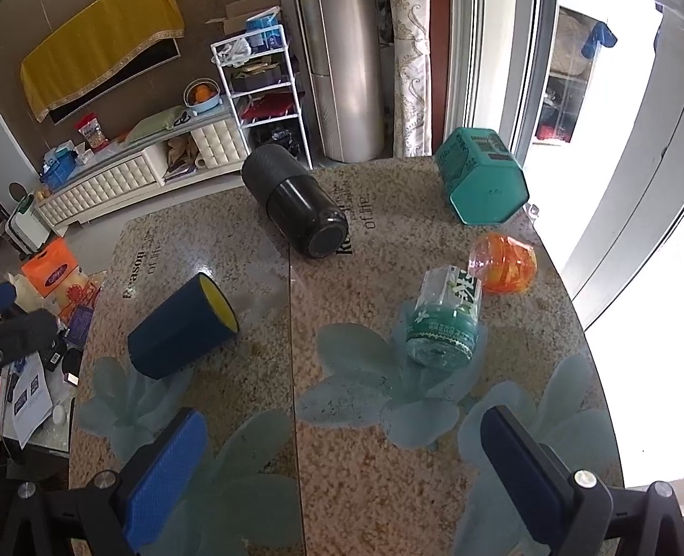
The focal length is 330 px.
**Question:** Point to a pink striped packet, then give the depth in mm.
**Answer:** I can't spot any pink striped packet.

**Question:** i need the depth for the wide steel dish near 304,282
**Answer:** I can't answer that: there isn't a wide steel dish in the photo.

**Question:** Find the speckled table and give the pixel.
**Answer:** 370,486

